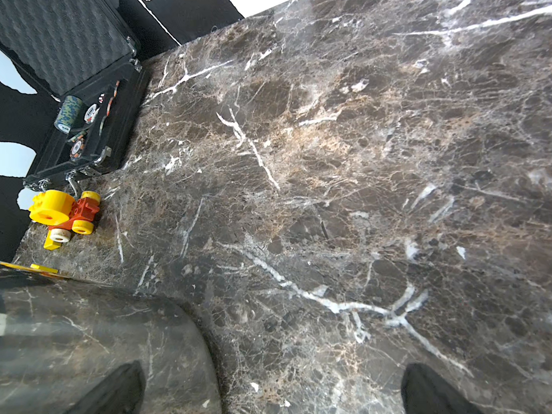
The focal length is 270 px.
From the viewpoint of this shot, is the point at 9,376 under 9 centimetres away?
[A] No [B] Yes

A

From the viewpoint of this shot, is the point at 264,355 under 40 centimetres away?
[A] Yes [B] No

A

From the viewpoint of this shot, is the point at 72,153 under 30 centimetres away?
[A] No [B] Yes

A

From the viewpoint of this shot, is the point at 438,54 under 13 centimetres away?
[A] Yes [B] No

B

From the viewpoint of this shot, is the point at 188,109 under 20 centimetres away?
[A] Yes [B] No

B

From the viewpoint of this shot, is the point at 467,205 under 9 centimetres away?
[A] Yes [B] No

B

